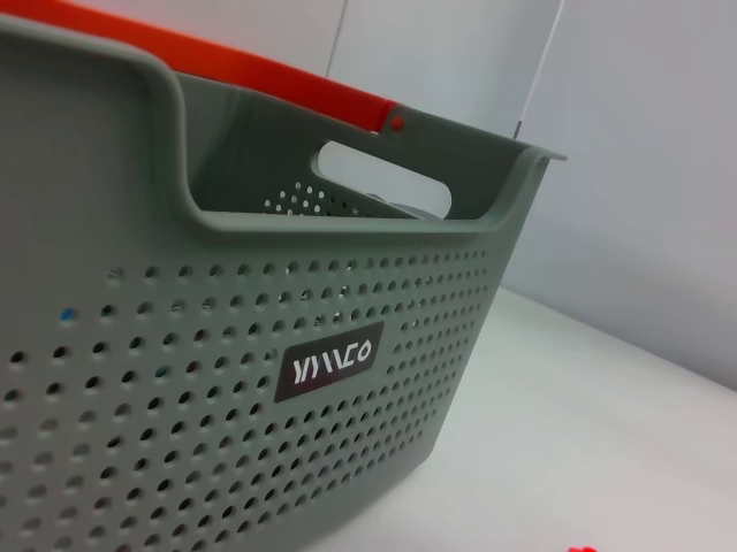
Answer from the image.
The black label at column 336, row 360 appears at a camera distance of 0.26 metres.
The depth of pixel column 546, row 413 is 0.55 metres.
Looking through the camera, pixel column 197, row 413 is about 0.22 metres away.
In this image, the depth of pixel column 116, row 511 is roughly 0.21 metres.
In camera coordinates, pixel column 358, row 437 has a depth of 0.30 metres.
Seen from the camera, pixel column 289, row 220 lies at a depth of 0.20 metres.
